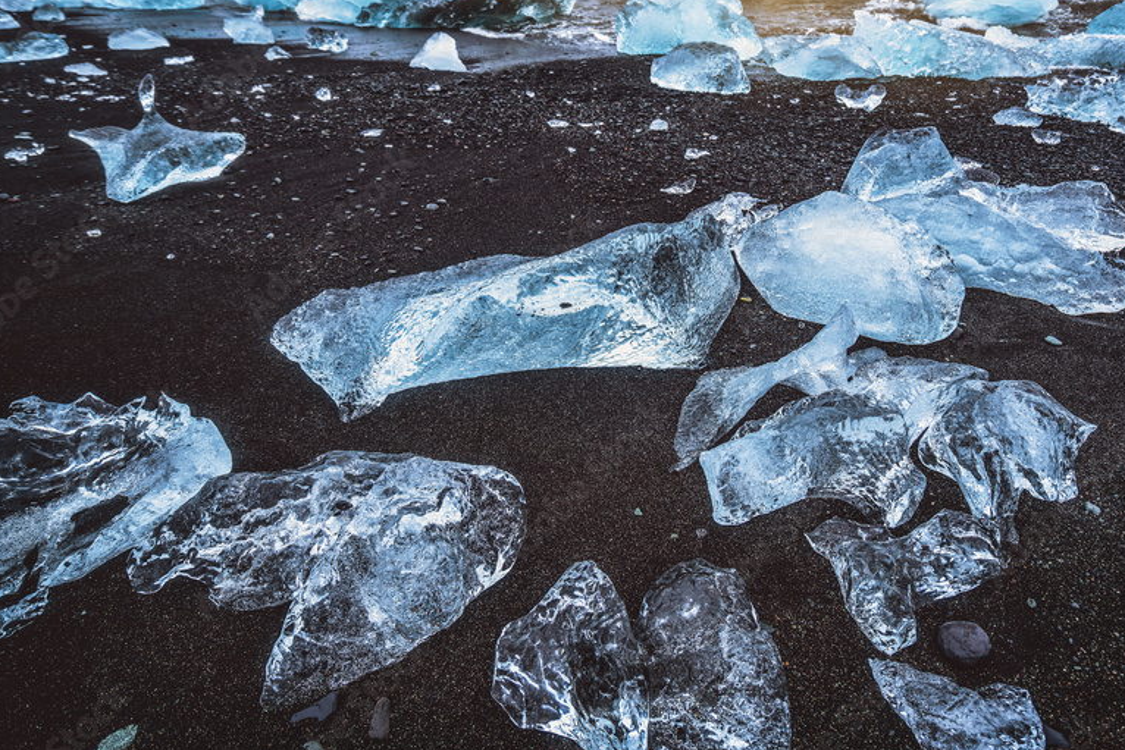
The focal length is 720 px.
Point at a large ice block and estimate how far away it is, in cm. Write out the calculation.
Pixel: (523, 311)
Edges: (281, 351), (735, 276)
Span in pixels = sqrt((735 - 281)^2 + (351 - 276)^2) = 460 px
True span ≈ 68.0 cm
Depth = focal length * true span / span in pixels = 720 * 68.0 / 460 = 106.4 cm
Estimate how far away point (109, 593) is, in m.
0.81
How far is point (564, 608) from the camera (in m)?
0.77
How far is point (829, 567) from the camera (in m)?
0.84
